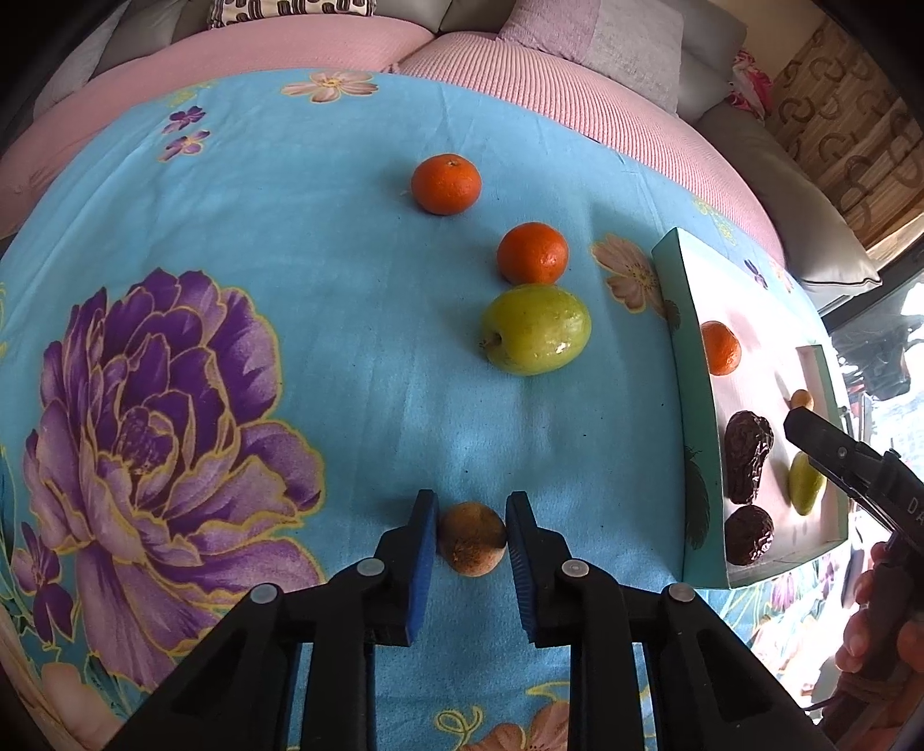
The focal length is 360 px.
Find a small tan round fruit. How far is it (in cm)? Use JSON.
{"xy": [473, 533], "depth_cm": 10.9}
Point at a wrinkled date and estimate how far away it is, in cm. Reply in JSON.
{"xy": [749, 437], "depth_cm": 15.4}
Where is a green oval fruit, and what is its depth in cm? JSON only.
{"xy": [537, 327], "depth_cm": 12.9}
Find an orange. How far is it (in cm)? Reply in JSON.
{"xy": [447, 181], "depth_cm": 15.7}
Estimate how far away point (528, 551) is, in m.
0.084
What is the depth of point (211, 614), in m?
0.087
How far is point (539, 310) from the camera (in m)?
0.130
